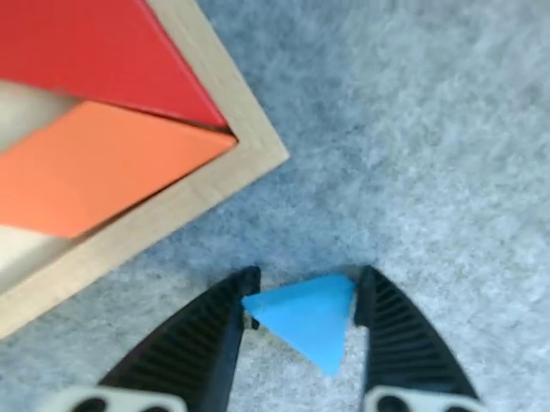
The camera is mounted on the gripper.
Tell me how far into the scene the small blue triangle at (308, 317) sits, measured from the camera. 0.107 m
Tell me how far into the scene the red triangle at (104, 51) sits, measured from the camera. 0.083 m
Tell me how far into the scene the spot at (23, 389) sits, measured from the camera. 0.120 m
